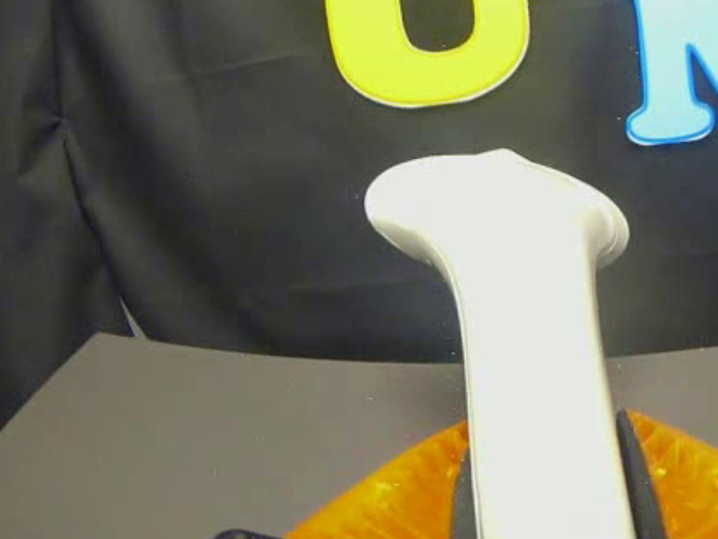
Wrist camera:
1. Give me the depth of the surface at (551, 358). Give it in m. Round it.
Depth: 0.13 m.
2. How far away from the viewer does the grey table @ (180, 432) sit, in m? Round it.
The camera is 0.33 m from the grey table @ (180, 432).
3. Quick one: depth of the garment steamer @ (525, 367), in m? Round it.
Somewhere near 0.13 m.
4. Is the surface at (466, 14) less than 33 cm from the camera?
no
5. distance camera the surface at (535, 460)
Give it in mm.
Maybe 107 mm.
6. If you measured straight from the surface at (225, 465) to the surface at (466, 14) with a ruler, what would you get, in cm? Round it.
Roughly 64 cm in a straight line.
